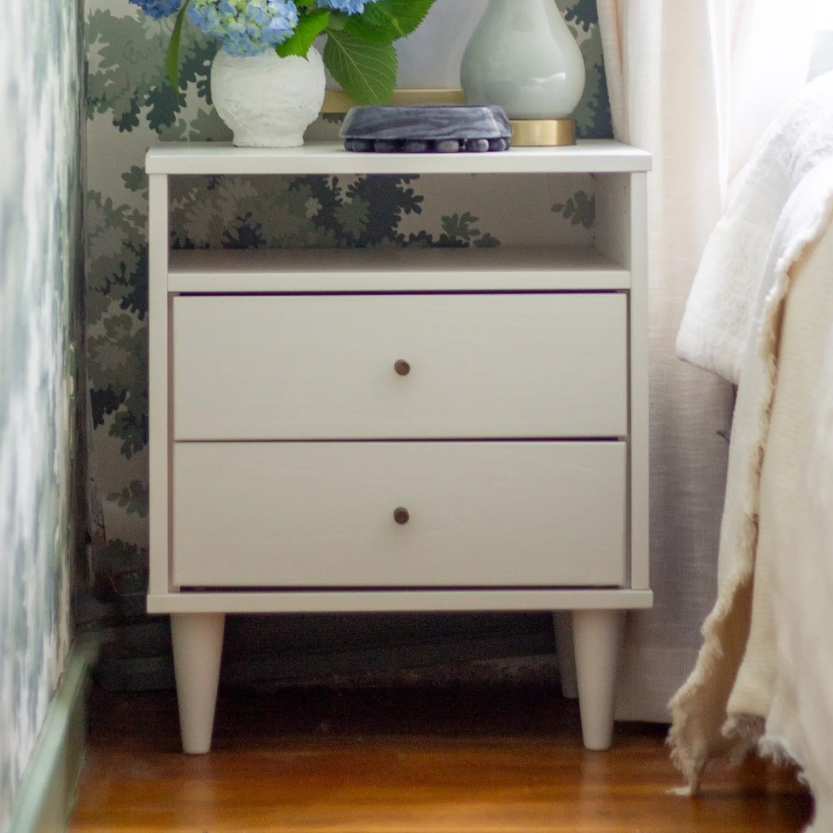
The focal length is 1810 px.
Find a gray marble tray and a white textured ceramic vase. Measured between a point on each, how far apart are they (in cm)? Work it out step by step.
Gray marble tray: at (426, 129), depth ≈ 178.3 cm
White textured ceramic vase: at (268, 97), depth ≈ 188.9 cm
Offset across the image ≈ 17.2 cm
Depth offset = 188.9 − 178.3 = 10.6 cm
Straight-line distance = √(offset across the image² + depth offset²) = √(17.2² + 10.6²) = 20.2 cm
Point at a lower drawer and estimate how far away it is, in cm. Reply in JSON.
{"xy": [410, 541], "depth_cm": 180.2}
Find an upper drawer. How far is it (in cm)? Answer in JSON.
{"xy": [366, 350], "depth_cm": 177.9}
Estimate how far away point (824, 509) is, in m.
1.439
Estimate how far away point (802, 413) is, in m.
1.525
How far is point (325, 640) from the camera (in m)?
2.128
